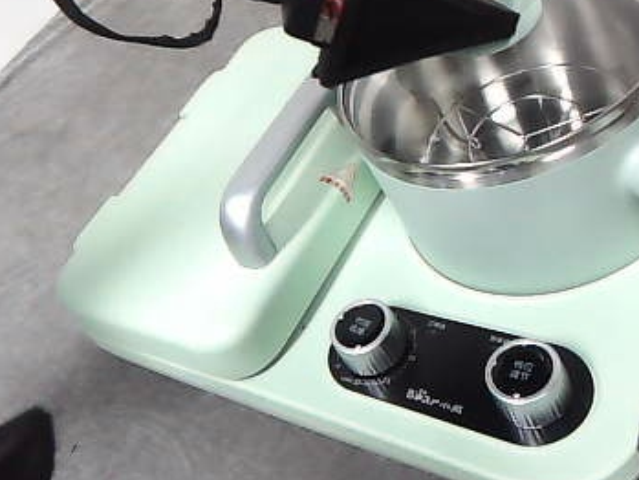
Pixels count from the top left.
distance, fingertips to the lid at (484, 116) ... 30.4 centimeters
